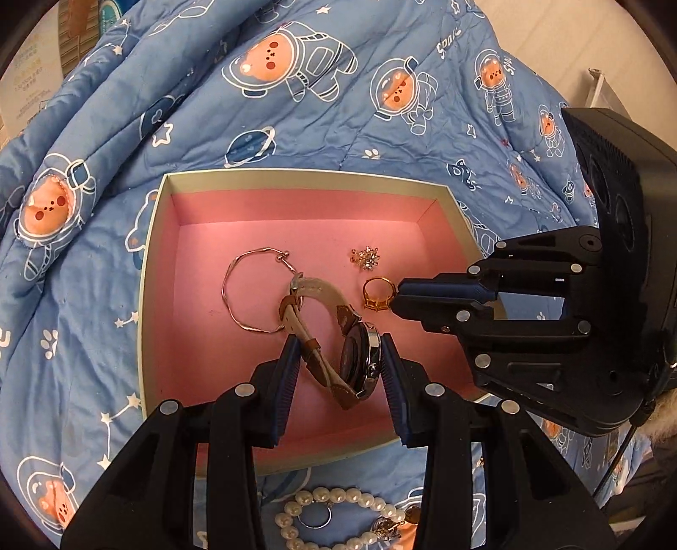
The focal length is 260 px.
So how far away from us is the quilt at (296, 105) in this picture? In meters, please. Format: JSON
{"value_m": 0.193}
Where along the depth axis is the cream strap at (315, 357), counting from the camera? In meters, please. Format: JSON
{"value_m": 0.113}
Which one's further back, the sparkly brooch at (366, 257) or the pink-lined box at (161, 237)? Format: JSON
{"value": "sparkly brooch"}
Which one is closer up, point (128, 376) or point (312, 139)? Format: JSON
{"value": "point (128, 376)"}
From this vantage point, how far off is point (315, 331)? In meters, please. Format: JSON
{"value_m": 0.152}
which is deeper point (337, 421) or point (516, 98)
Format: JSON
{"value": "point (516, 98)"}
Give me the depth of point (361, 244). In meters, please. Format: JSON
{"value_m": 0.192}
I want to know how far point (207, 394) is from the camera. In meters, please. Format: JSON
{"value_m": 0.117}
